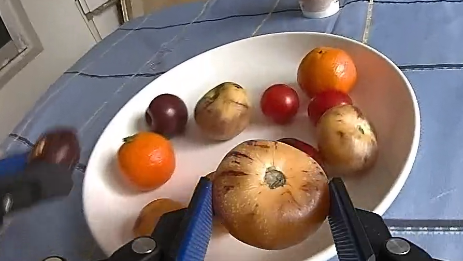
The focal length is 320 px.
Which way does the tan round fruit near (271, 201) need to move relative to the camera to reach the orange fruit near (326, 68), farther or closer?
(a) closer
(b) farther
=> b
Relative to the orange fruit near (326, 68), how far left/right, up/down and forward/back is the white bowl near (257, 63), using the camera's directions?
(a) 5.6 centimetres to the right / 1.4 centimetres up / 8.4 centimetres forward
(b) 5.6 centimetres to the left / 1.4 centimetres up / 8.4 centimetres forward
=> b
Imagine sliding the red fruit near (280, 100) to where the tan round fruit near (271, 201) is: how far left/right, up/down and forward/back does it go, by the camera's axes?
(a) 0.6 centimetres to the left / 3.7 centimetres up / 13.6 centimetres back
(b) 0.6 centimetres to the left / 3.7 centimetres down / 13.6 centimetres back
=> b
Is the red fruit near (280, 100) too wide for gripper fingers that max out at 7 centimetres?
(a) No
(b) Yes
=> a
Do you think the tan round fruit near (271, 201) is too wide for the gripper fingers if they open to 2.5 centimetres?
(a) Yes
(b) No
=> a
